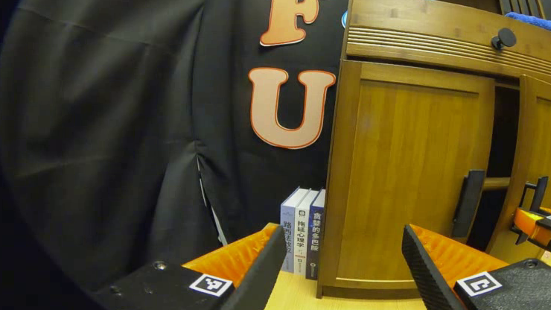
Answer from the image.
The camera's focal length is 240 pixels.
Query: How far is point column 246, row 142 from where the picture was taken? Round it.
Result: 94 cm
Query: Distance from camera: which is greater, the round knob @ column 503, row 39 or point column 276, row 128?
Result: Point column 276, row 128
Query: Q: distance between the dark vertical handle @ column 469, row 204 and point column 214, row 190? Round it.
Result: 92 cm
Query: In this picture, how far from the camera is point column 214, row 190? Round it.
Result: 100 cm
